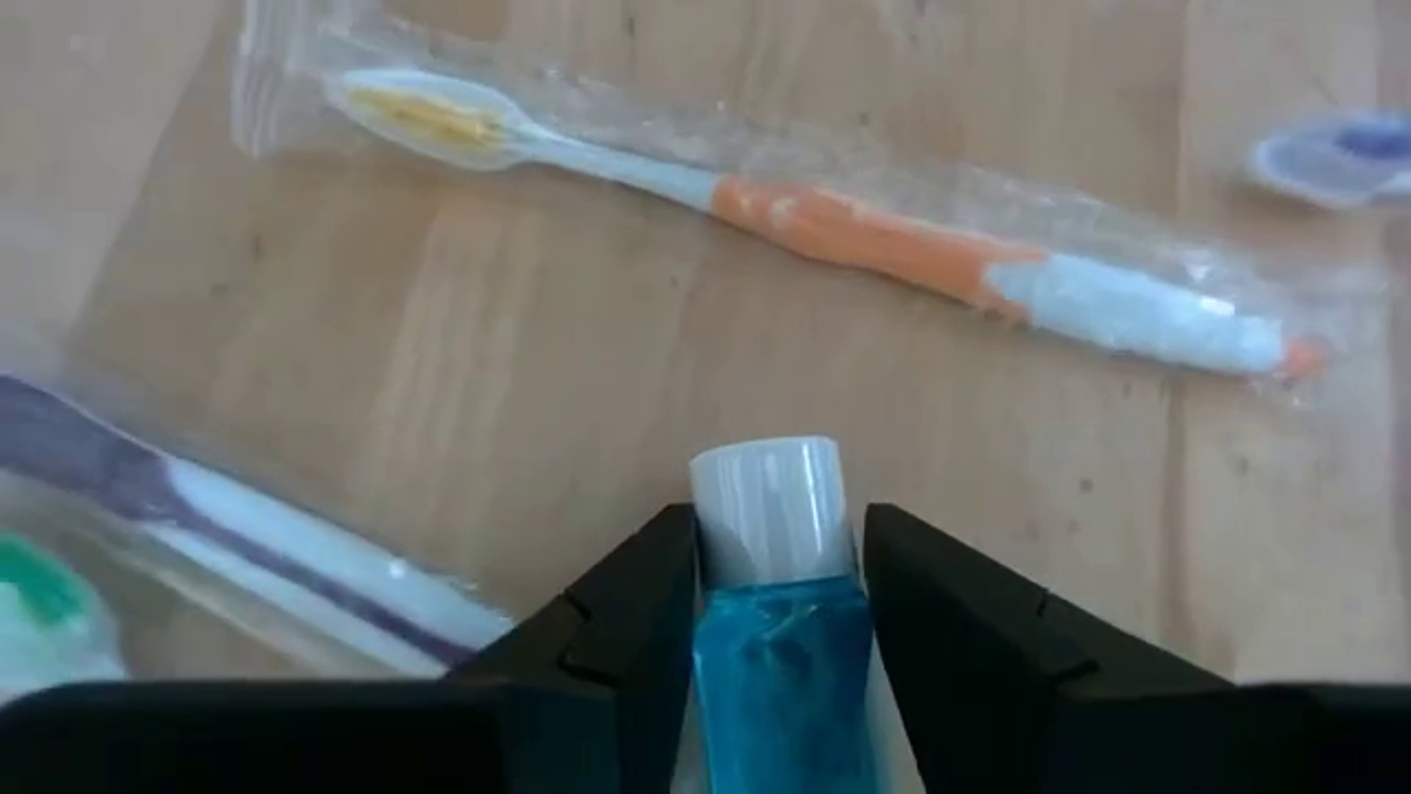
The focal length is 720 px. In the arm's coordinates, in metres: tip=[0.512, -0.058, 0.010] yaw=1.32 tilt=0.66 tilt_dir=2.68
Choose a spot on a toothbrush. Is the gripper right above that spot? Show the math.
Toothbrush: at (1065, 294)
Spot straight below the gripper: (777, 528)
Error right in the picture ≈ 0.054 m
Error up in the picture ≈ 0.043 m
Picture right, in the arm's axes = (cos(yaw), sin(yaw)) = (cos(1.32), sin(1.32)) = (0.248, 0.969)
Picture up, in the arm's axes = (-sin(yaw), cos(yaw)) = (-0.969, 0.248)
Move = error right * picture right + error up * picture up = 0.054 * (0.248, 0.969) + 0.043 * (-0.969, 0.248) = (-0.028, 0.063) m
Goal = tip + move = (0.512, -0.058) + (-0.028, 0.063) = (0.484, 0.005) m
Length of the move = sqrt((-0.028)^2 + 0.063^2) = 0.069 m
Lined up (within 0.02 m)? 0.069 >= 0.02, so no
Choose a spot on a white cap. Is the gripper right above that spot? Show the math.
White cap: at (766, 484)
Spot straight below the gripper: (777, 528)
Error right in the picture ≈ -0.006 m
Error up in the picture ≈ 0.004 m
Picture right, in the arm's axes = (cos(yaw), sin(yaw)) = (cos(1.32), sin(1.32)) = (0.248, 0.969)
Picture up, in the arm's axes = (-sin(yaw), cos(yaw)) = (-0.969, 0.248)
Move = error right * picture right + error up * picture up = -0.006 * (0.248, 0.969) + 0.004 * (-0.969, 0.248) = (-0.005, -0.005) m
Goal = tip + move = (0.512, -0.058) + (-0.005, -0.005) = (0.507, -0.063) m
Length of the move = sqrt((-0.005)^2 + (-0.005)^2) = 0.007 m
Lined up (within 0.02 m)? 0.007 < 0.02, so yes
